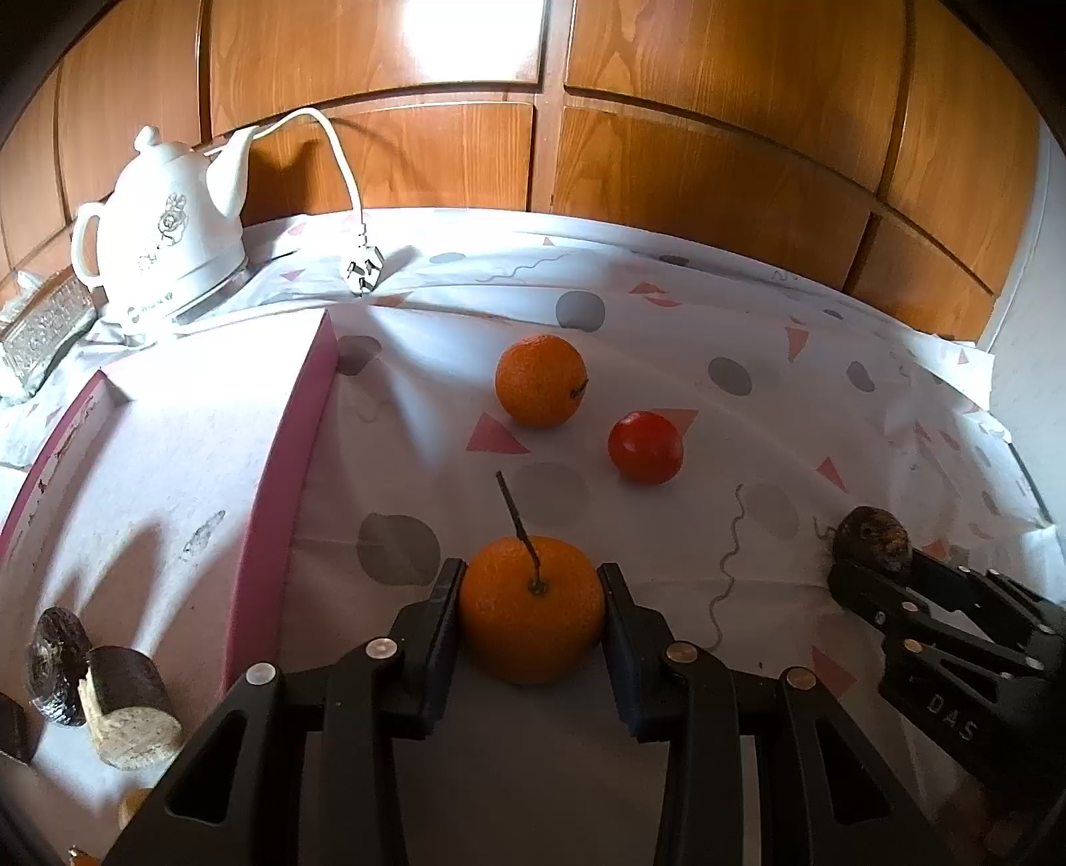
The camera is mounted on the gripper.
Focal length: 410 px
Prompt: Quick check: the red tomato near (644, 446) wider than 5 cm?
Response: no

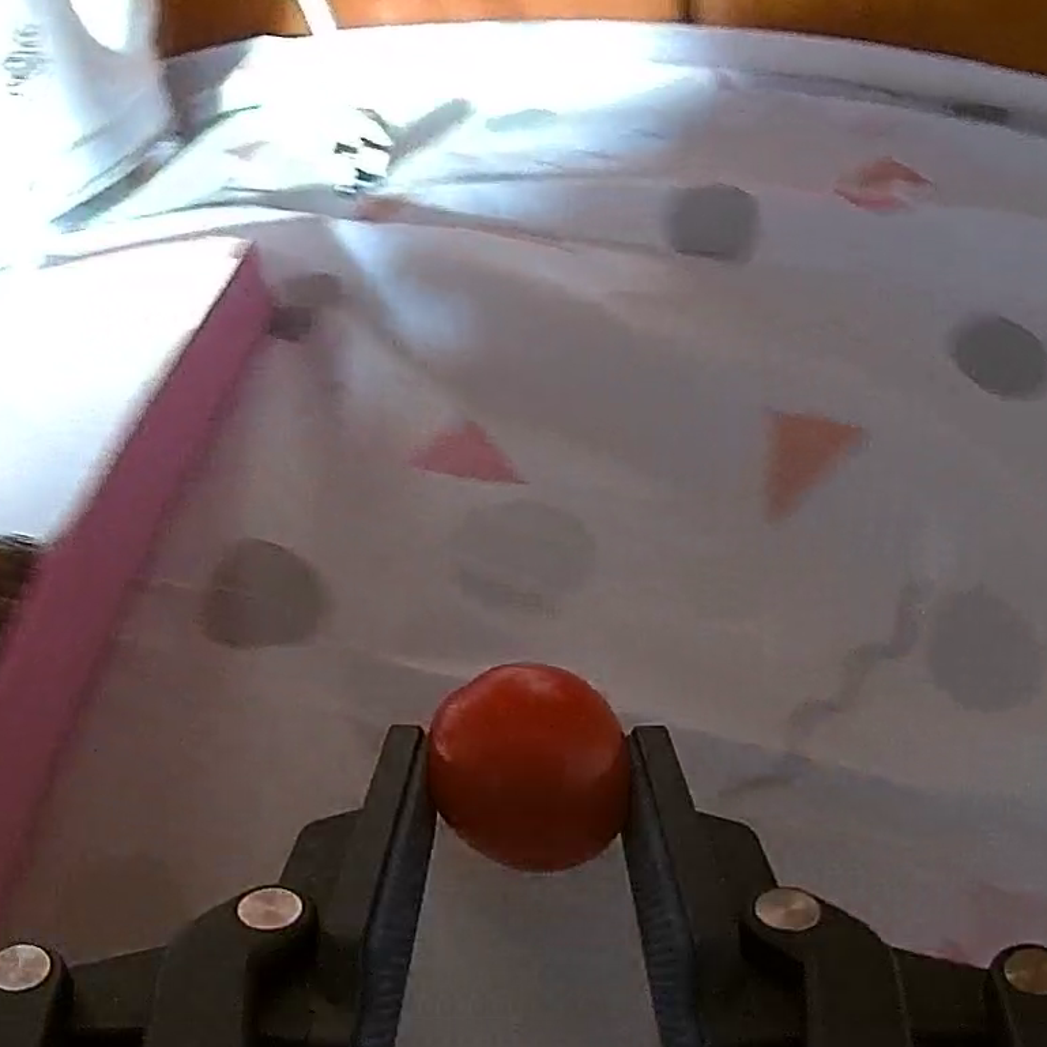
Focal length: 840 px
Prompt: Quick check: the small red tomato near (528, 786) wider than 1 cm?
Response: yes

